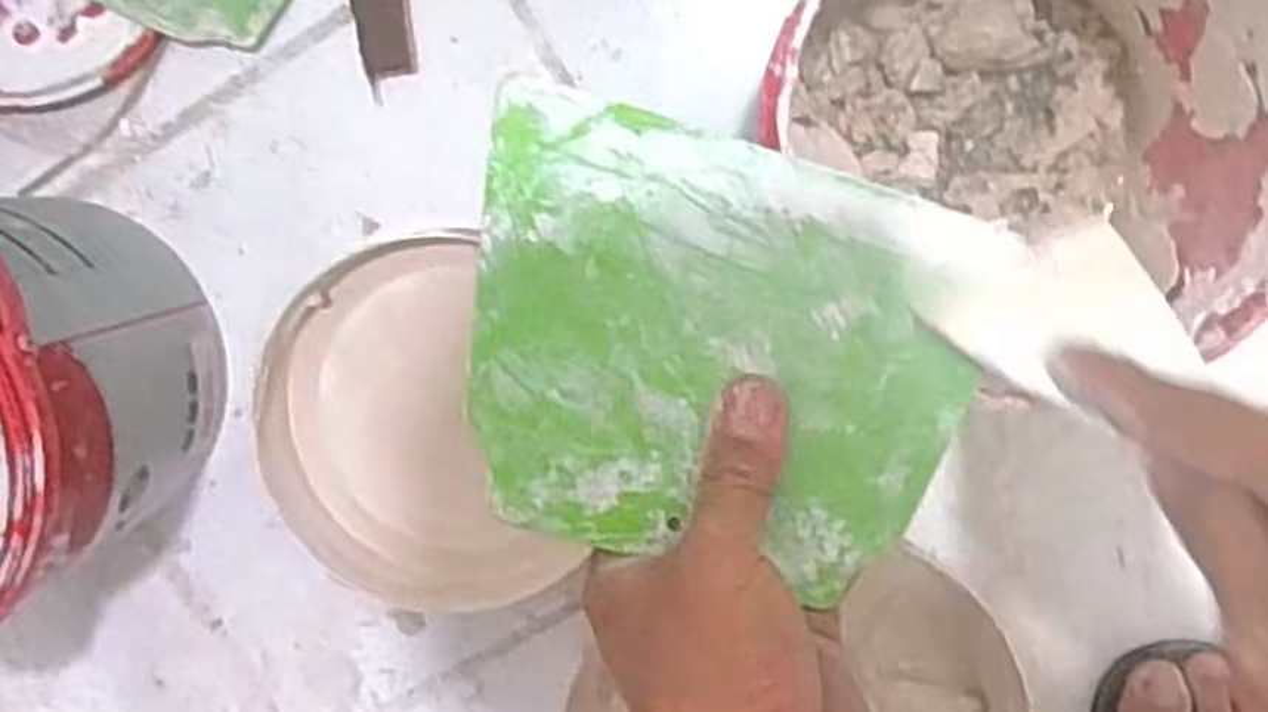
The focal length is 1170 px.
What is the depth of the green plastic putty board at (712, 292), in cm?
35.5
